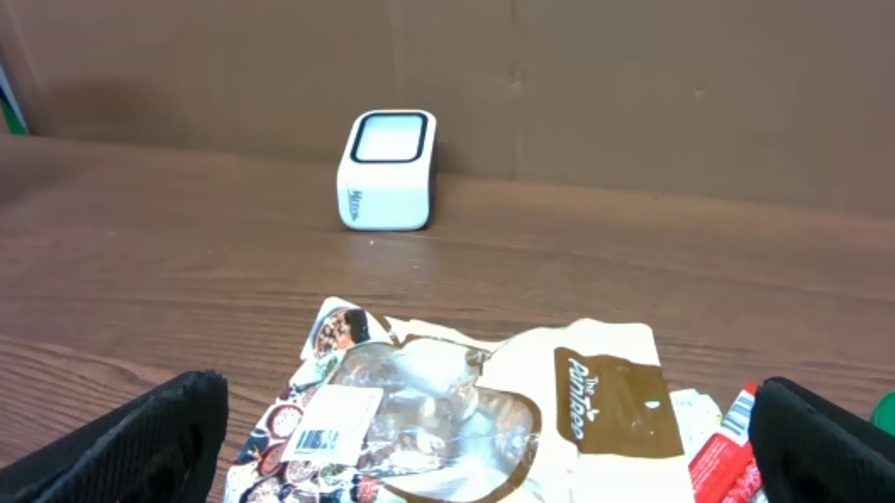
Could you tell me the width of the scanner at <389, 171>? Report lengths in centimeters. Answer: 9.4
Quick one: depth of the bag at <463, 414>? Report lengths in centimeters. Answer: 30.2
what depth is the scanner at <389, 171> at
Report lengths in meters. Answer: 0.526
